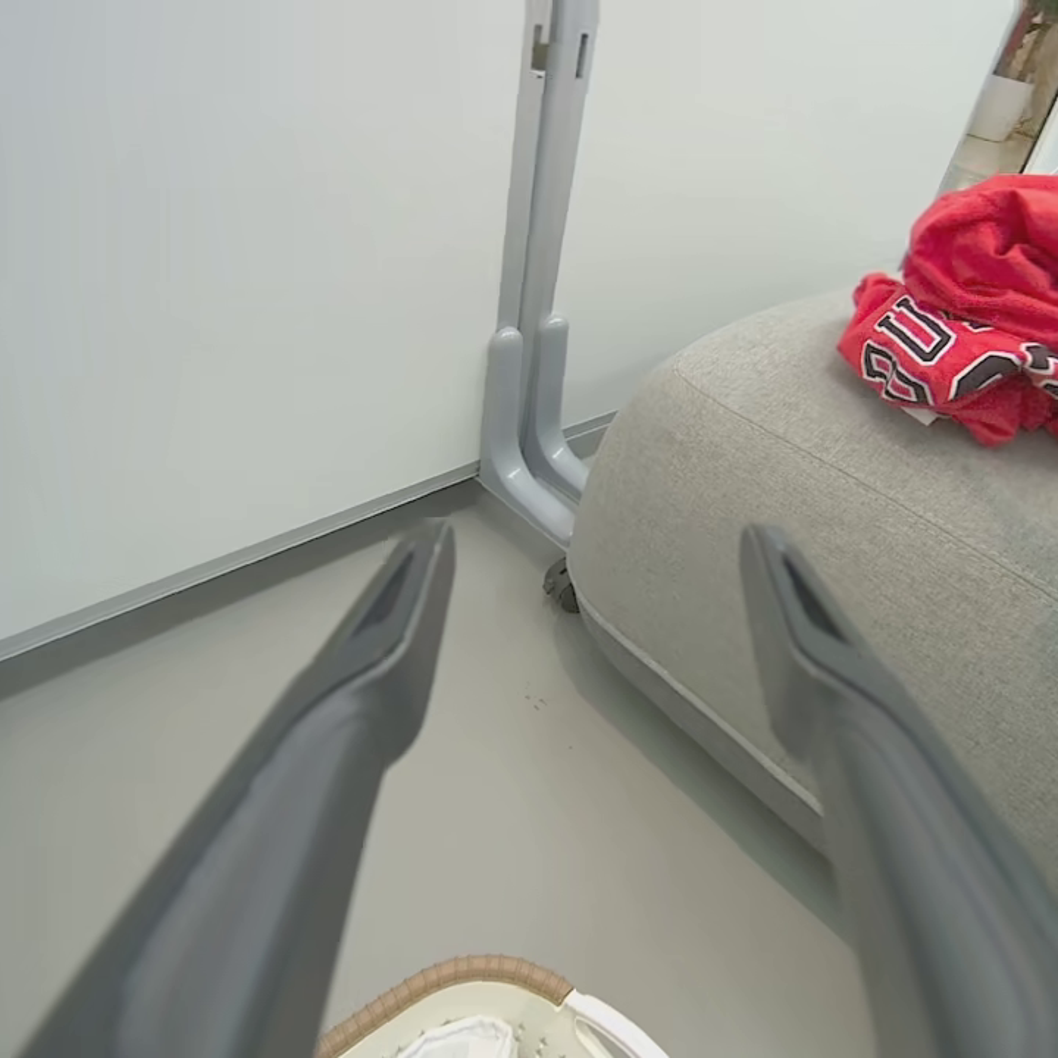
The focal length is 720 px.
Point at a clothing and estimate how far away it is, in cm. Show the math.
Pixel: (991, 340)
Opposite edges: (988, 444), (1026, 174)
Size in pixels = √((1026 − 988)² + (444 − 174)²) = 273 px
Actual size ≈ 15.8 cm
Depth = focal length × actual size / size in pixels = 720 × 15.8 / 273 = 41.7 cm
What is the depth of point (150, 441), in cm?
56.8
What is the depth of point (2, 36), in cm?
37.9
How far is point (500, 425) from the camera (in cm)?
81.7
